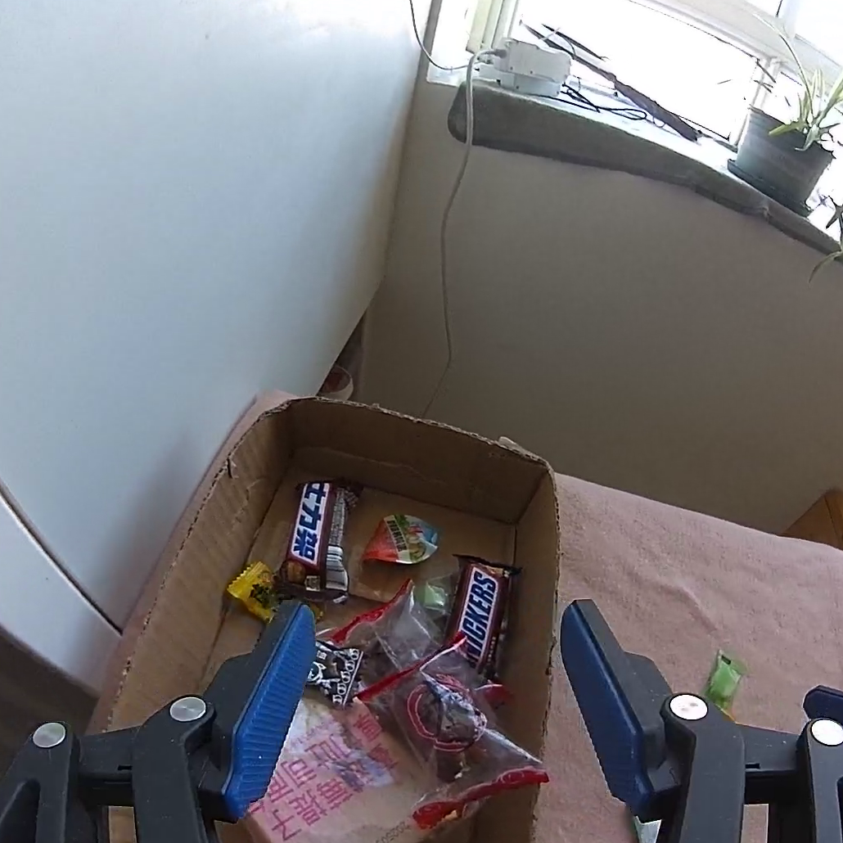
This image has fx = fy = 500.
Find a cardboard box. Give the pixel, then the depth in cm. (534,590), 25.8 cm
Where in the image do you see a white wall panel, and how far from the camera (in cm)? (119,180), 14.5 cm
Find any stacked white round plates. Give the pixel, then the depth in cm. no stacked white round plates visible
how wide the jelly cup is? I need it in cm. Leave out the unit. 3.8
